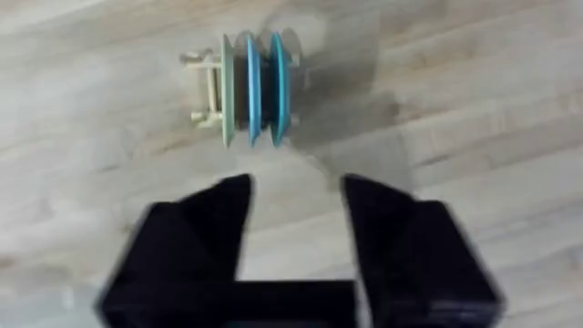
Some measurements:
Q1. How far does the camera sit from the spot at pixel (490, 256)?
A: 6.3 inches
B: 17.8 inches
C: 10.6 inches
A1. B

Q2. If I drew a straight line from the spot at pixel (308, 226) to the spot at pixel (545, 88), how long would it be?
A: 13.1 inches
B: 6.3 inches
C: 27.6 inches
D: 58.1 inches
A2. A

Q3. Is the spot at pixel (545, 88) out past 30 inches from the camera?
A: Yes
B: No
A3. B

Q4. How far is the spot at pixel (186, 119) from me, looking through this camera?
A: 33.0 inches
B: 68.1 inches
C: 16.0 inches
D: 140.5 inches
A4. C

Q5. Camera distance of the spot at pixel (94, 280)?
A: 25.7 inches
B: 18.1 inches
A5. B

Q6. How much distance separates the camera from the spot at pixel (522, 143)?
A: 16.3 inches
B: 124.0 inches
C: 63.1 inches
D: 32.1 inches
A6. A

Q7. 7.8 inches: is the spot at pixel (308, 226) farther than that from the camera?
A: Yes
B: No
A7. A

